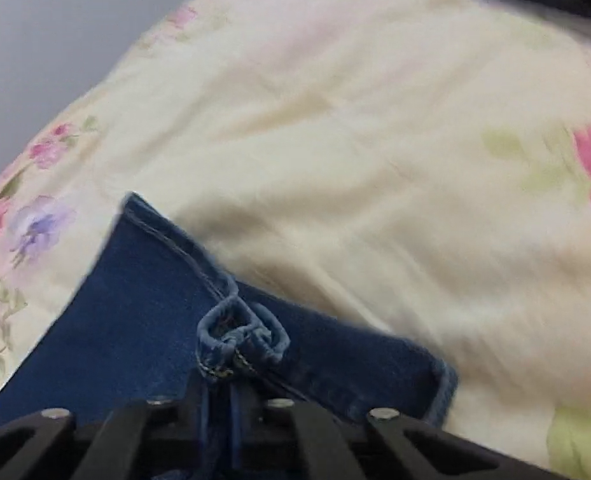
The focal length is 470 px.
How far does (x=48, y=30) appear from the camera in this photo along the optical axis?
4.213 feet

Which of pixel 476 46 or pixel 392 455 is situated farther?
pixel 476 46

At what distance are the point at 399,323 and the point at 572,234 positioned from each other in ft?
0.287

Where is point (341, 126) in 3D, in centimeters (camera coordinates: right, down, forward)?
(3.0, -7.1, 29.2)

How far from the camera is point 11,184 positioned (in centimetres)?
50.7

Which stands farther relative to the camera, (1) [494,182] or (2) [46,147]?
(2) [46,147]

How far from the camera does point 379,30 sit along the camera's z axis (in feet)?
1.091

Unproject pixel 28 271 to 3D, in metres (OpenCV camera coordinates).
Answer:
(-0.230, 0.026, 0.366)

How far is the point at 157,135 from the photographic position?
1.266 feet

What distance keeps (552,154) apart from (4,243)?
1.540 feet

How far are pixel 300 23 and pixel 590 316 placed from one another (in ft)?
1.088

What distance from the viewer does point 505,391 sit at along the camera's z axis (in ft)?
0.560

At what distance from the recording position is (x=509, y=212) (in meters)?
0.200

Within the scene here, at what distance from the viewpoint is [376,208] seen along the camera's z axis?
0.795ft

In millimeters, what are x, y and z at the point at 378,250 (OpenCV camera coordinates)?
(41, 5, 229)

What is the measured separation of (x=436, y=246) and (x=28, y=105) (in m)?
1.560

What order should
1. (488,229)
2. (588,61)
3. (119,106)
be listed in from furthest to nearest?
(119,106), (588,61), (488,229)

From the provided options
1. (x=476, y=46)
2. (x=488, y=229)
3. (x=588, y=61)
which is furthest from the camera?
(x=476, y=46)

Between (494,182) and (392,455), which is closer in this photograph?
(392,455)

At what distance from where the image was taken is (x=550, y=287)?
17.5cm

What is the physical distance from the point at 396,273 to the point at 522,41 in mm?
187

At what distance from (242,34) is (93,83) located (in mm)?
1250

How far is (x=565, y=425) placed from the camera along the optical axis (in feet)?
0.499
